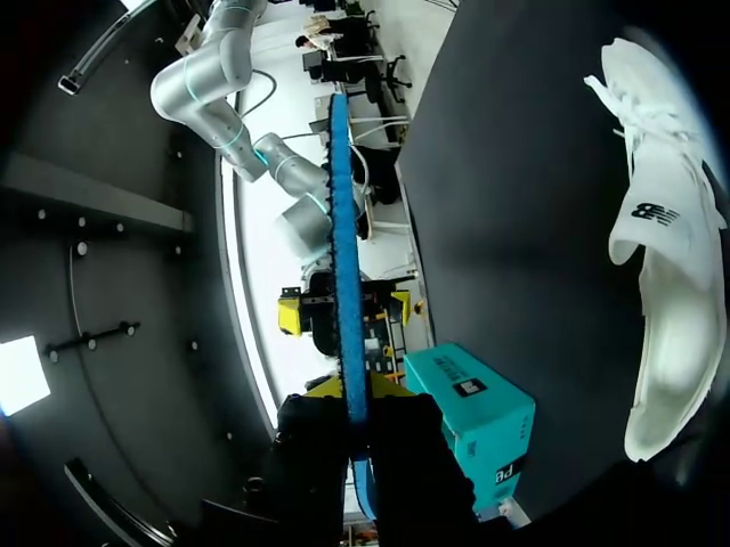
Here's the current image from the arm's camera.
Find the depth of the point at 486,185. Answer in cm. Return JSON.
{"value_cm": 36}

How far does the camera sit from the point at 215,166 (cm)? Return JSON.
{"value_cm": 268}

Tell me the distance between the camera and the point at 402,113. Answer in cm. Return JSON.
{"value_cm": 260}

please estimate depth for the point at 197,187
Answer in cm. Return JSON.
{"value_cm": 267}

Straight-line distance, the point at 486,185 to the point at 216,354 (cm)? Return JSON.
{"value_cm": 351}

